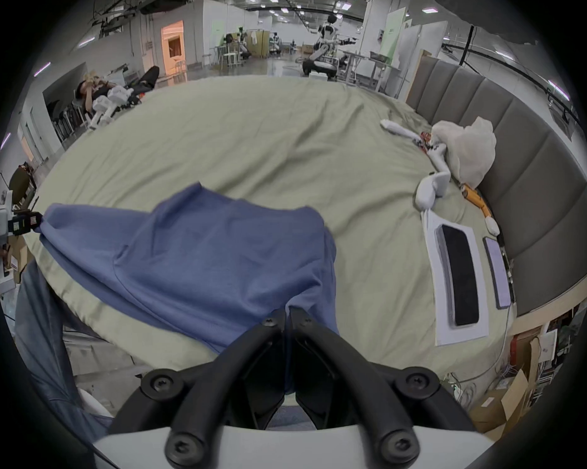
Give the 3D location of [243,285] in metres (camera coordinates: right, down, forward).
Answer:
(-0.046, 0.047, 0.153)

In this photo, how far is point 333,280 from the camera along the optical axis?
17.1 cm

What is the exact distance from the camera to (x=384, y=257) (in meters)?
0.201

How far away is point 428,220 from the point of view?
23.8 centimetres

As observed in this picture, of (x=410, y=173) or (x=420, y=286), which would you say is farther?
(x=410, y=173)

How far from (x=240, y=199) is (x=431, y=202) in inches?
12.27

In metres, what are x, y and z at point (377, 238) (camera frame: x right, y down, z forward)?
(0.108, 0.005, 0.214)

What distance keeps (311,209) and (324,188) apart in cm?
5.1

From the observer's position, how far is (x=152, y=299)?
5.28 inches

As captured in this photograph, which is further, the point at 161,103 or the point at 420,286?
the point at 161,103

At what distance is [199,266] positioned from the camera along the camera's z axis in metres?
0.159

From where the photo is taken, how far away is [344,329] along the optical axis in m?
0.155

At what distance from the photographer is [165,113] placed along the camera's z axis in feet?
1.278

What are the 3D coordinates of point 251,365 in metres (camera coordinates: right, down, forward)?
(-0.017, 0.052, 0.057)

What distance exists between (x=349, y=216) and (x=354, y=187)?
6.3cm

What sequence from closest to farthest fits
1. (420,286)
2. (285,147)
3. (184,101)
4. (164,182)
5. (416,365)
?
(416,365)
(420,286)
(164,182)
(285,147)
(184,101)

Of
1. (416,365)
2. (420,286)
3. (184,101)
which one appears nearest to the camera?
(416,365)

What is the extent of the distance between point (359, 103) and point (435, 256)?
585 mm

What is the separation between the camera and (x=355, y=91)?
2.016ft

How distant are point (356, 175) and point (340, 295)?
0.652ft

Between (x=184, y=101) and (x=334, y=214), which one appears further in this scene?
(x=184, y=101)

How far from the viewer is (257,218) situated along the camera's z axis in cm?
20.2

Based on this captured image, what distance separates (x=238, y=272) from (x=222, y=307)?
0.036 metres
